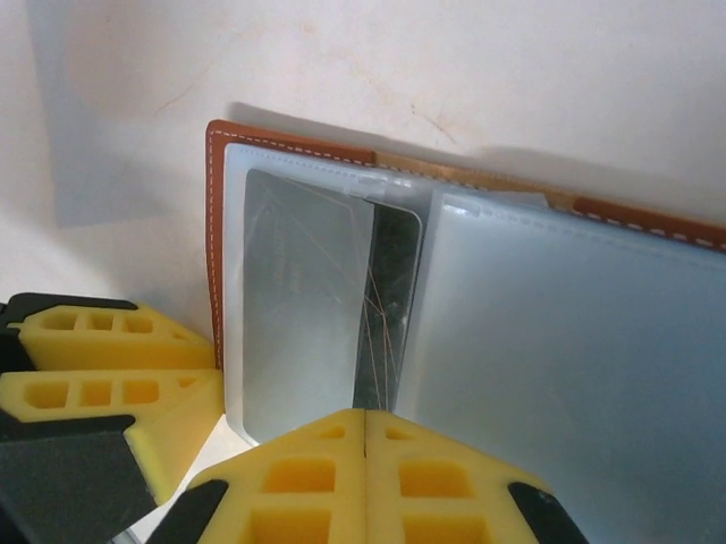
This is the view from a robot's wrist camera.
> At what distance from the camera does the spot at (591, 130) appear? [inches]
The camera is 2.9 in from the spot at (591, 130).
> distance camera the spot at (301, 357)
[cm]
Approximately 12.6 cm.
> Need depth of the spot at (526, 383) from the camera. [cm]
I'd estimate 8.6 cm.
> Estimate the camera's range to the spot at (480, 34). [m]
The spot at (480, 34) sits about 0.083 m away.
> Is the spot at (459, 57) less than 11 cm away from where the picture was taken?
Yep
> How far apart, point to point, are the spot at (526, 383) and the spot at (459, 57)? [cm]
Approximately 6.5 cm.
